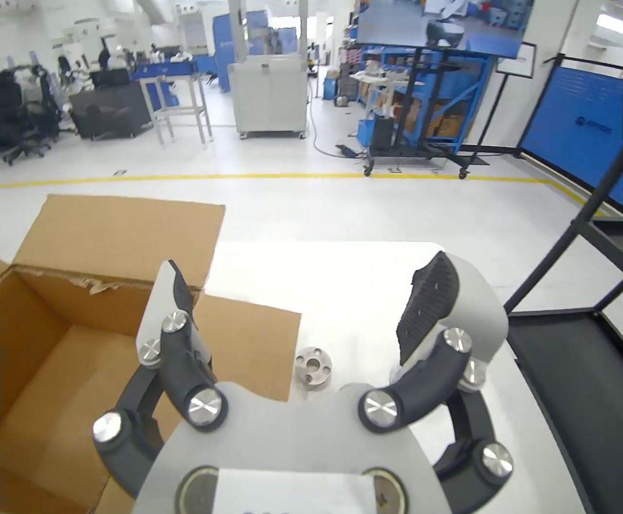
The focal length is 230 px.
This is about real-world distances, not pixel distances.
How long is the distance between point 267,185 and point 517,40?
241.3cm

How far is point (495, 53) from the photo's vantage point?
1.683 meters

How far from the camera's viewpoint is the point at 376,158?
2.348 metres

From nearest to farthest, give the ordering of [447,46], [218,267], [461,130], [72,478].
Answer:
[72,478], [218,267], [447,46], [461,130]

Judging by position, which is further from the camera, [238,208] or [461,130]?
[461,130]

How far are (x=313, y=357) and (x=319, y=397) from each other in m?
0.056

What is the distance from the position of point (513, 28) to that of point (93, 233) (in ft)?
9.560

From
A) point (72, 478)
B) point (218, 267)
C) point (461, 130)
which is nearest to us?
point (72, 478)

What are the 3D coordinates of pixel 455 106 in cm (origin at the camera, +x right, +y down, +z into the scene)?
(172.5, -157.0, 242.4)

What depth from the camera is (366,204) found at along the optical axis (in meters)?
1.840

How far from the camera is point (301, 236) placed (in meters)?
1.562

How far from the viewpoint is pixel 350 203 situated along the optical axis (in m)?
1.849

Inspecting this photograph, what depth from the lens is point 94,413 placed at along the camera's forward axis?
0.309 meters

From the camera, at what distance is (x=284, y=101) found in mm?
2891

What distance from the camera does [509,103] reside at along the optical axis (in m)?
2.311

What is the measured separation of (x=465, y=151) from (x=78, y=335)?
11.925 feet

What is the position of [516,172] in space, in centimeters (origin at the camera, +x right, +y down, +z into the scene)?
(229.0, -79.6, 226.5)

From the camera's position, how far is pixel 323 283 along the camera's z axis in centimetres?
49.3

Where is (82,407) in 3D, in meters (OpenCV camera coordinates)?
(-0.317, 0.233, 0.314)

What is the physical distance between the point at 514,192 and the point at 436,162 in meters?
0.807

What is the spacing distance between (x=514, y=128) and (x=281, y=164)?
9.076 feet

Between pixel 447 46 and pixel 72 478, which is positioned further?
pixel 447 46

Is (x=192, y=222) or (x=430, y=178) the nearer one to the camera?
(x=192, y=222)
